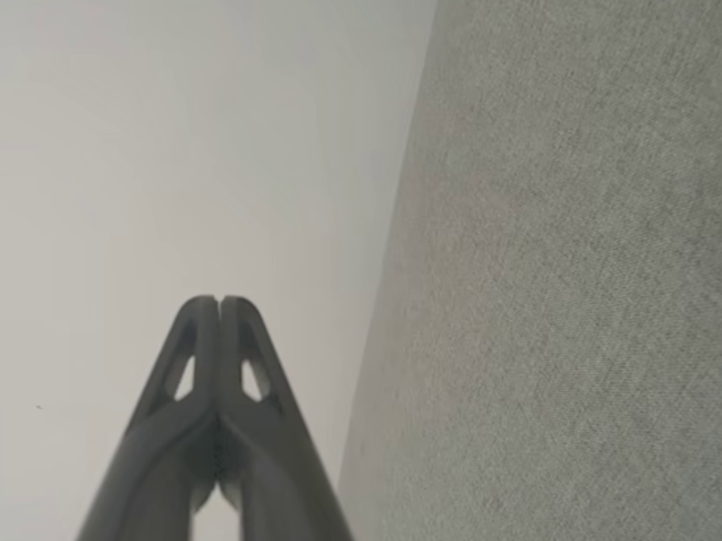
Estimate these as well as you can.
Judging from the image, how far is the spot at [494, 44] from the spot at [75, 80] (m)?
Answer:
Approx. 0.376 m
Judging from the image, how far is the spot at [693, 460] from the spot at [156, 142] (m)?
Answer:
Approx. 0.475 m
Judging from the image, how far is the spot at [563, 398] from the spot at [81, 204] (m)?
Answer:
Approx. 0.465 m
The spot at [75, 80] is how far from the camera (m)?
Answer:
Approx. 0.507 m
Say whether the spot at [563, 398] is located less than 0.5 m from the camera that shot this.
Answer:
Yes
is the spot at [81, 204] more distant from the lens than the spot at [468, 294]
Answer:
Yes
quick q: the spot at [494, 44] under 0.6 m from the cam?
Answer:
Yes
